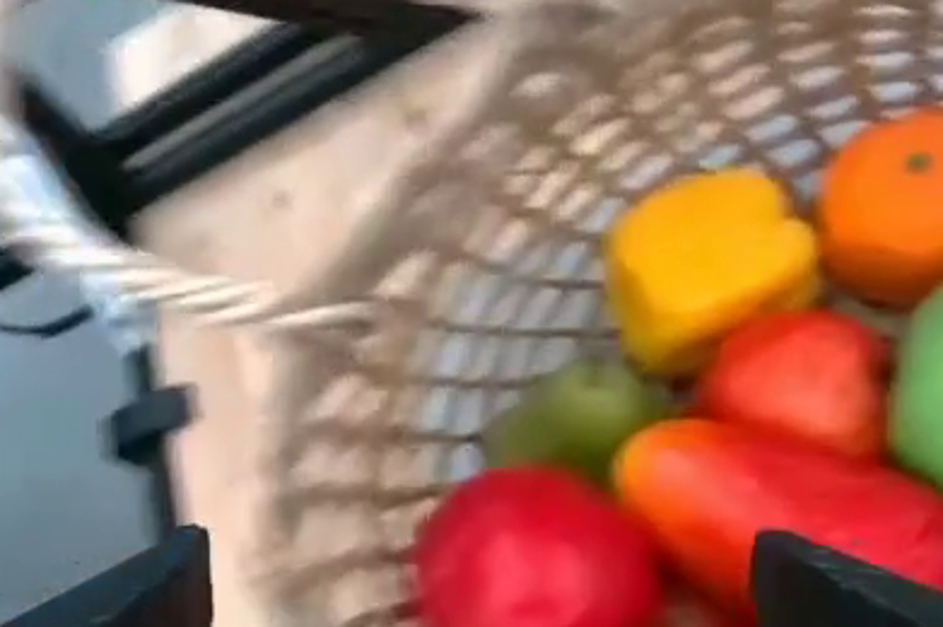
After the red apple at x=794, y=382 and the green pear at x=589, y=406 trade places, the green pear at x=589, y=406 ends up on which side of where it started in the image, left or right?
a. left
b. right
b
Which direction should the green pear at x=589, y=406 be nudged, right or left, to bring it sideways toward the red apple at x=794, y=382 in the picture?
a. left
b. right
b
